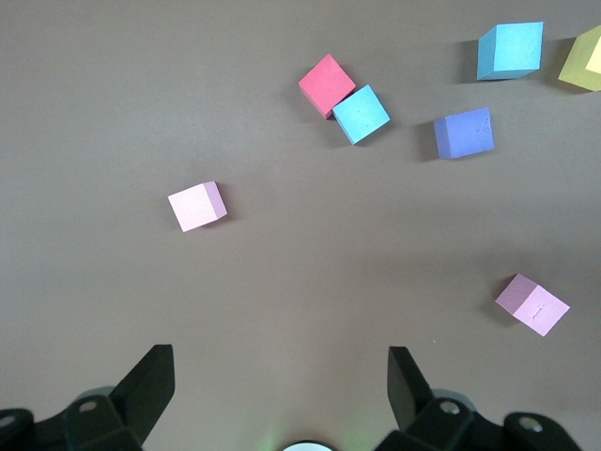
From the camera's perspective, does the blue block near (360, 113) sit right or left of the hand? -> Right
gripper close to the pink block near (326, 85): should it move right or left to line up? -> Right
